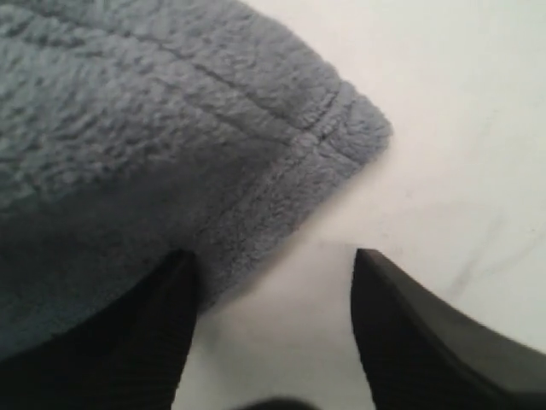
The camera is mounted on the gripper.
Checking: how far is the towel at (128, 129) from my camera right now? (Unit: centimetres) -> 9.2 centimetres
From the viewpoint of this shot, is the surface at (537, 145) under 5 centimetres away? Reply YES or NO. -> NO
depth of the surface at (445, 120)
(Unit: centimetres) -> 11.1 centimetres
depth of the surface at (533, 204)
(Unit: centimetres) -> 12.0 centimetres
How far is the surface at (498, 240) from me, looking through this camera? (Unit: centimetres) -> 12.3 centimetres
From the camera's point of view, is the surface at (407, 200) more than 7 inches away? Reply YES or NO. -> NO
